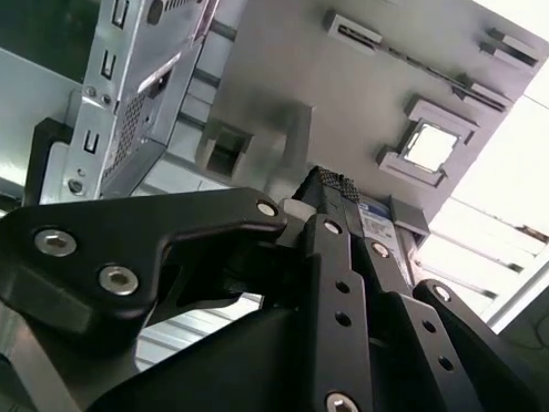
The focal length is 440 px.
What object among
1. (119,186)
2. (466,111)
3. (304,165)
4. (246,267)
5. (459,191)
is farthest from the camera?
(459,191)

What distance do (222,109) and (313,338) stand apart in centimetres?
30.8

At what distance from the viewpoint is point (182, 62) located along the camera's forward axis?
0.339m

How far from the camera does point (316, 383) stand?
67mm

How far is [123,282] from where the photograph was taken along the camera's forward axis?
0.246ft

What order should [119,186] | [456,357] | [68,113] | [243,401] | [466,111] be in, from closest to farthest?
1. [243,401]
2. [456,357]
3. [68,113]
4. [119,186]
5. [466,111]

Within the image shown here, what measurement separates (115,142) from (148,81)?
3.7 cm

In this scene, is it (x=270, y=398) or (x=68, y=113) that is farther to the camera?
(x=68, y=113)

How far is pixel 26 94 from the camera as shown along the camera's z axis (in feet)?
0.682

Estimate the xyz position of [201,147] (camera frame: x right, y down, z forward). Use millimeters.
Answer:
(-62, -49, 379)

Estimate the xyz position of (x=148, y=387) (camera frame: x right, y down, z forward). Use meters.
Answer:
(-0.018, 0.026, 0.064)

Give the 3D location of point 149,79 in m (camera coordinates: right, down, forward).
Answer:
(-0.062, -0.063, 0.224)

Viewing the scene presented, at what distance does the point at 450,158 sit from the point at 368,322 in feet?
0.944

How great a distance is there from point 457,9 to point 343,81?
94 millimetres

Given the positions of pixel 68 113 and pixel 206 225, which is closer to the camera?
pixel 206 225

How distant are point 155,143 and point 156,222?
0.296 metres

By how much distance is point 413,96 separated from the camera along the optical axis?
339mm

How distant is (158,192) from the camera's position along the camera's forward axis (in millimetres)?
417

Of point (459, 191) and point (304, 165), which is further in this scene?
point (459, 191)

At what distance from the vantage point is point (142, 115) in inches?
12.54

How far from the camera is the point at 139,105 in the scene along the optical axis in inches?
11.62

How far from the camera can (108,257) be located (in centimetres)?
7.9

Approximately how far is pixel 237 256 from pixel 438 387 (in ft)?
0.180
